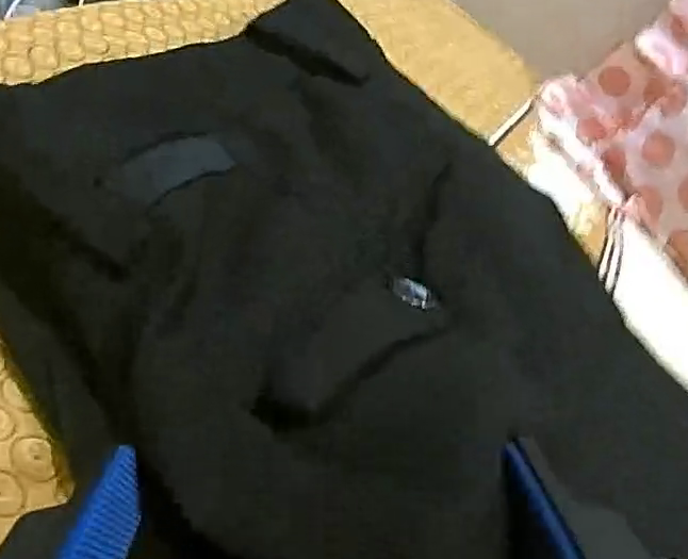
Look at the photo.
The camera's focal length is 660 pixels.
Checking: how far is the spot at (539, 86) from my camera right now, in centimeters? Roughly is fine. It's about 52 cm away.
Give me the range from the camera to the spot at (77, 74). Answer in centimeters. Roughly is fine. 19 cm.
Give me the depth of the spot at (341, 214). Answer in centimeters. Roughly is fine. The depth is 19 cm.
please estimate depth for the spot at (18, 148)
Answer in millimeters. Roughly 144 mm.
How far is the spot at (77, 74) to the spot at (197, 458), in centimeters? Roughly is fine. approx 13 cm
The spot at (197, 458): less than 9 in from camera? Yes
